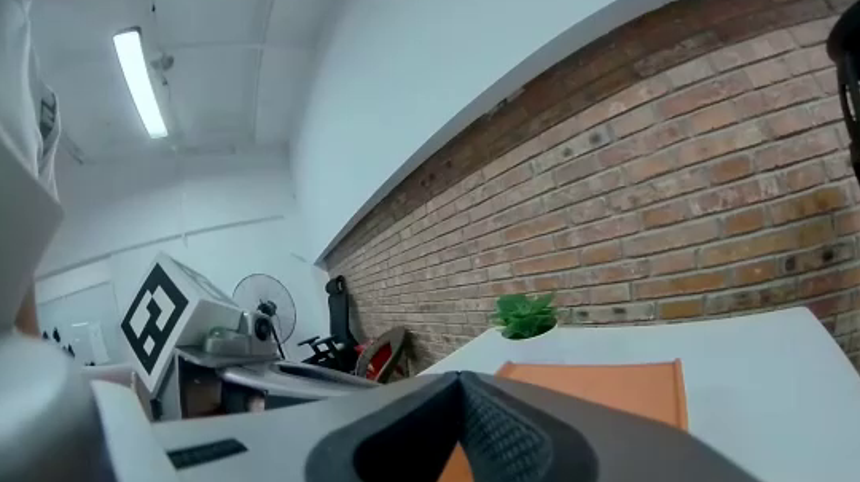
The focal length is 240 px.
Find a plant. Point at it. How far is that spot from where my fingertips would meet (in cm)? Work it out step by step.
Where the fingertips would meet: pixel (443, 368), depth ≈ 10.7 cm
Plant: pixel (524, 317), depth ≈ 39.5 cm
Forward = object depth − fingertip depth = 39.5 − 10.7 = 28.8 cm
Right of the fingertips ≈ 11.9 cm
Down from the fingertips ≈ 5.2 cm
Straight-line distance = √(forward² + right² + down²) = √(28.8² + 11.9² + 5.2²) = 31.6 cm
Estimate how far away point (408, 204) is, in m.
1.209
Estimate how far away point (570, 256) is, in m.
0.672
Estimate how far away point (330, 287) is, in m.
2.337
